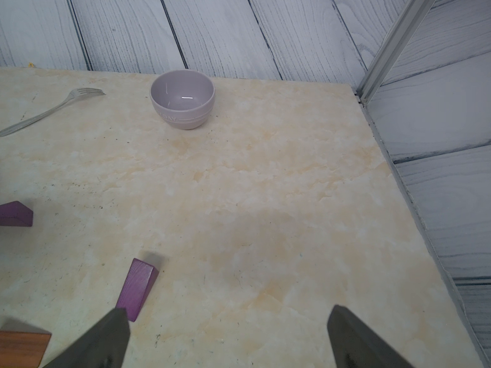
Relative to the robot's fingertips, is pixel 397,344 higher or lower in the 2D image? lower
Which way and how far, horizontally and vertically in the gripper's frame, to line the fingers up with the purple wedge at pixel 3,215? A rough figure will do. left 30 cm / down 6 cm
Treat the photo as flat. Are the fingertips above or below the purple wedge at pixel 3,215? below
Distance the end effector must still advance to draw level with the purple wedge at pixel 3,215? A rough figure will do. ~17 cm
